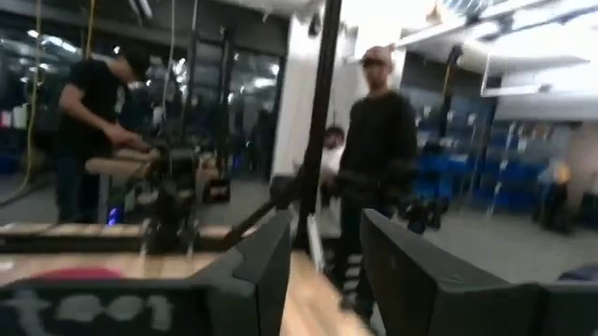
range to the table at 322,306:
674 mm
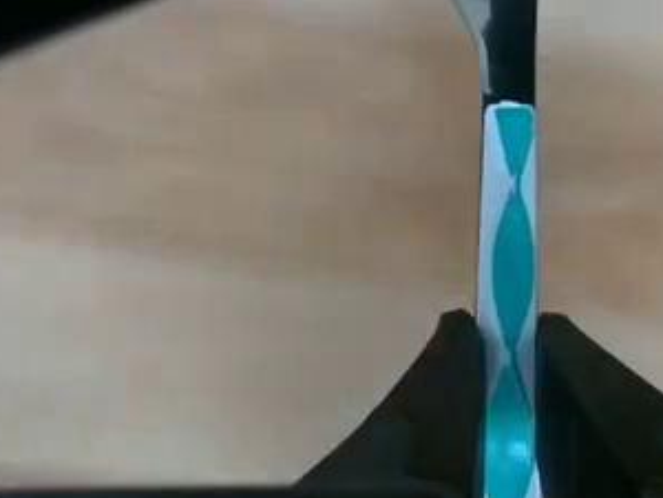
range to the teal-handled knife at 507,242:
101 mm
